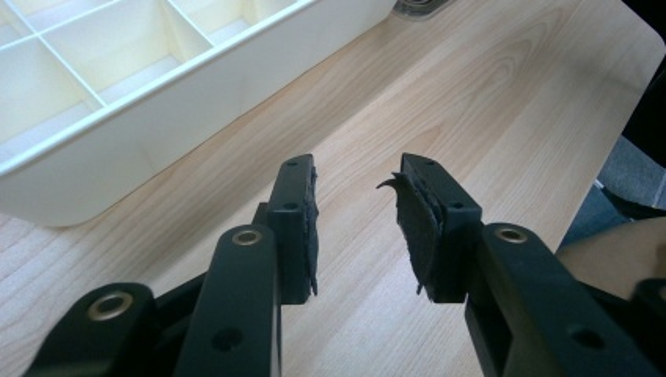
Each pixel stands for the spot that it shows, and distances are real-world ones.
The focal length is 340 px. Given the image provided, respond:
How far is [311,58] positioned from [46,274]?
183mm

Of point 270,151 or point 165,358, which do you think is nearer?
point 165,358

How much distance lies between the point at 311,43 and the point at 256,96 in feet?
0.146

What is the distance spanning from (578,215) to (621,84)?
140 mm

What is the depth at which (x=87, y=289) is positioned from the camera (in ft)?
0.522

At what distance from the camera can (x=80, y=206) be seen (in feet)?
0.493

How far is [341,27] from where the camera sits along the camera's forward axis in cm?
21.4

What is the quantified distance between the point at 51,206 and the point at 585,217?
0.407 metres

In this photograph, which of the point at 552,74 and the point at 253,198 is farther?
the point at 552,74

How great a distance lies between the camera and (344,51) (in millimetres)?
254

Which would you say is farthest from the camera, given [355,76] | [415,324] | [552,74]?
[552,74]

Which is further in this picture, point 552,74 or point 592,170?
point 552,74

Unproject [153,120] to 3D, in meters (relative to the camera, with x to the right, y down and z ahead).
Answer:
(-0.072, -0.028, 0.136)

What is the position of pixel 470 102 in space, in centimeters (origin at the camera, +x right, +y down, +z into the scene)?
(10.9, -6.8, 27.1)

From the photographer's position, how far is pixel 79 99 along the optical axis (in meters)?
0.182

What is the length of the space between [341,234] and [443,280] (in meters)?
0.121

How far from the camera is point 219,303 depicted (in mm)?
58

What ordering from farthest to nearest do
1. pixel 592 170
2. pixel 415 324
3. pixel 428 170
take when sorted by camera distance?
pixel 592 170, pixel 415 324, pixel 428 170

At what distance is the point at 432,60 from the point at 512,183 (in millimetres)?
115

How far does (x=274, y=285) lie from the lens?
62 mm

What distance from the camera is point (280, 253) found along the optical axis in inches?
3.22

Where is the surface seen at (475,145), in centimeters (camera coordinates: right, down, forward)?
(10.7, -3.3, 25.6)

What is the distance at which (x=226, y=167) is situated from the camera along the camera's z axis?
198mm
